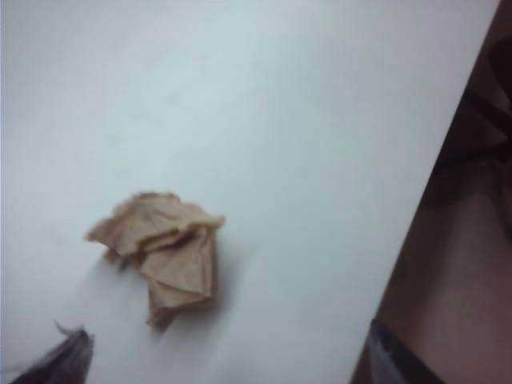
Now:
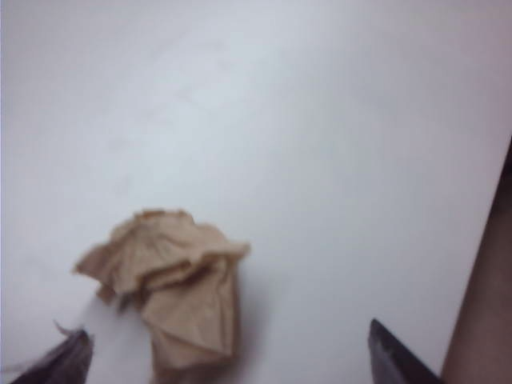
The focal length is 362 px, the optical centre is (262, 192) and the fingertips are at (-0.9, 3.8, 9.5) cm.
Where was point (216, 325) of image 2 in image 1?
[199, 275]
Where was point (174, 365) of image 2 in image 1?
[166, 305]
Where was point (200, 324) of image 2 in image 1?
[186, 275]
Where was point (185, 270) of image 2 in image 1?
[174, 236]
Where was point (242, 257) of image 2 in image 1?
[219, 226]
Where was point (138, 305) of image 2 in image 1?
[137, 264]
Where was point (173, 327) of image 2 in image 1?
[165, 278]
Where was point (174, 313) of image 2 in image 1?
[166, 267]
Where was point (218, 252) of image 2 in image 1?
[200, 223]
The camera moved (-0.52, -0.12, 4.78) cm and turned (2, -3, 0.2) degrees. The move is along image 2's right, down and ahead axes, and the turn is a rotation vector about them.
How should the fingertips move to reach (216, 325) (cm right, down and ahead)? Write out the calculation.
Same point in image 1: (199, 275)
Lens distortion: small
With the camera's turn undone = (199, 275) rotated by (-2, 3, -0.2) degrees = (218, 288)
Parallax in y = 288 − 325 = -37 px
Pixels from centre = 288 − 192 = 96 px
Depth = (focal length × move down − pixels from centre × move ahead) ÷ parallax = (362 × (-0.12) − 96 × 4.78) ÷ (-37) = (-43.44 − 458.88) ÷ (-37) = -502.32 ÷ (-37) = 13.6 cm
Right of the camera = (x − centre x) × depth ÷ focal length = (216 − 262) × 13.6 ÷ 362 = -1.7 cm
Down from the camera = (y − centre y) × depth ÷ focal length = (325 − 192) × 13.6 ÷ 362 = 5.0 cm
Offset = (right, down, depth) − fingertips = (-1.7, 5.0, 13.6) − (-0.9, 3.8, 9.5) = (-0.8, 1.2, 4.1) cm
Is that point where the fingertips would close? no
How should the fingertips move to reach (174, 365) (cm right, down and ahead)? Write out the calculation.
Same point in image 1: (166, 305)
Lens distortion: small
With the camera's turn undone = (166, 305) rotated by (-2, 3, -0.2) degrees = (185, 318)
Parallax in y = 318 − 365 = -47 px
Pixels from centre = 318 − 192 = 126 px
Depth = (focal length × move down − pixels from centre × move ahead) ÷ parallax = (362 × (-0.12) − 126 × 4.78) ÷ (-47) = (-43.44 − 602.28) ÷ (-47) = -645.72 ÷ (-47) = 13.7 cm
Right of the camera = (x − centre x) × depth ÷ focal length = (174 − 262) × 13.7 ÷ 362 = -3.3 cm
Down from the camera = (y − centre y) × depth ÷ focal length = (365 − 192) × 13.7 ÷ 362 = 6.5 cm
Offset = (right, down, depth) − fingertips = (-3.3, 6.5, 13.7) − (-0.9, 3.8, 9.5) = (-2.4, 2.7, 4.2) cm
Is that point where the fingertips would close? no
